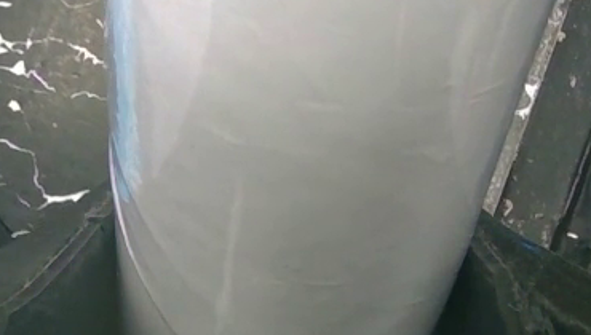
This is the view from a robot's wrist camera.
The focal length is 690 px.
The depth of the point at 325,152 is 77 mm.
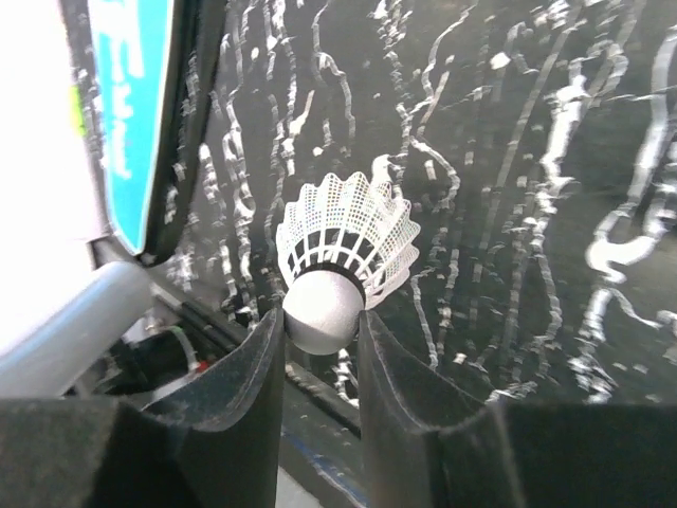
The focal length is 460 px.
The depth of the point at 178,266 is 535 mm.
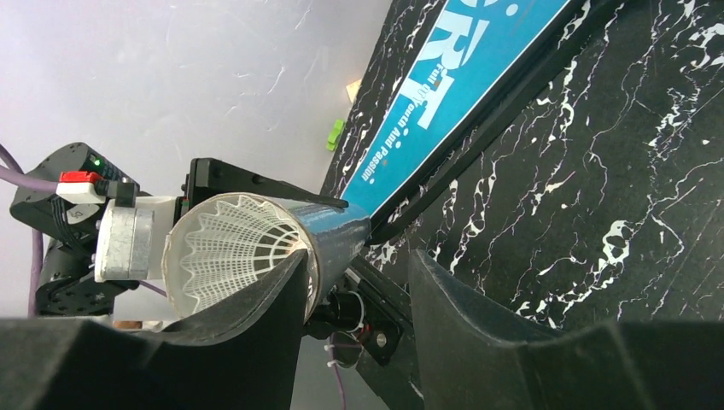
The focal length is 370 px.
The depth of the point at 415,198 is 571 mm.
